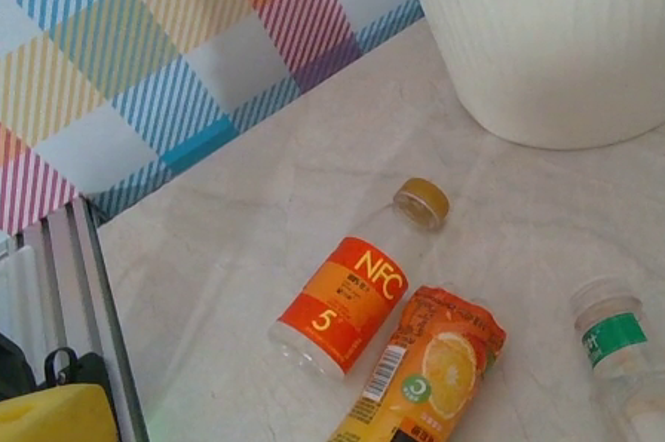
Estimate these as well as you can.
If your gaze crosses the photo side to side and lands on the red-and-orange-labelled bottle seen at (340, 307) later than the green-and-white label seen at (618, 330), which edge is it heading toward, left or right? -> left
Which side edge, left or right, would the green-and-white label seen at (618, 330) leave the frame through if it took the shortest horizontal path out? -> right
